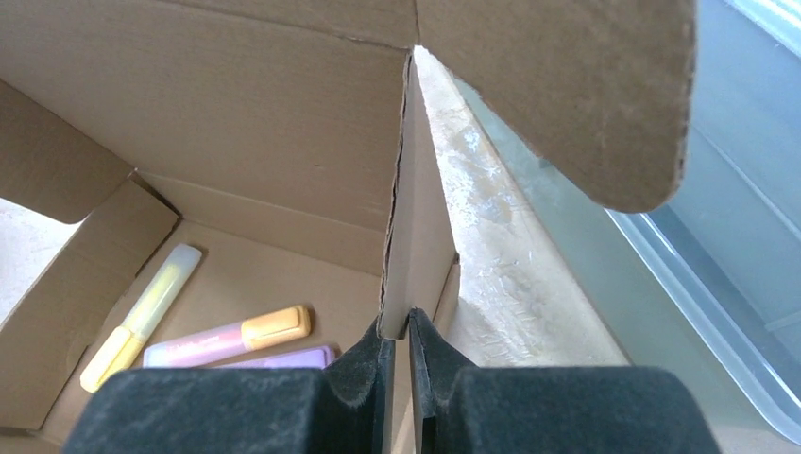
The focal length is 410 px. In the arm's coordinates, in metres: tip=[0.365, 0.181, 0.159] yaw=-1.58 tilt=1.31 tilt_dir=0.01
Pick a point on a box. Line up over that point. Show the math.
Box: at (215, 122)
Where the gripper would land: (402, 305)
Gap right in the picture ~ -0.082 m
Gap up in the picture ~ 0.081 m
Picture right, in the arm's axes = (cos(yaw), sin(yaw)) = (cos(-1.58), sin(-1.58)) = (-0.009, -1.000)
Picture up, in the arm's axes = (-sin(yaw), cos(yaw)) = (1.000, -0.009)
Move = gap right * picture right + gap up * picture up = -0.082 * (-0.009, -1.000) + 0.081 * (1.000, -0.009) = (0.082, 0.081) m
Target = tip + move = (0.365, 0.181) + (0.082, 0.081) = (0.447, 0.262) m
Distance to move = sqrt(0.082**2 + 0.081**2) = 0.115 m
Lined up already (within 0.02 m)? 0.115 >= 0.02, so no
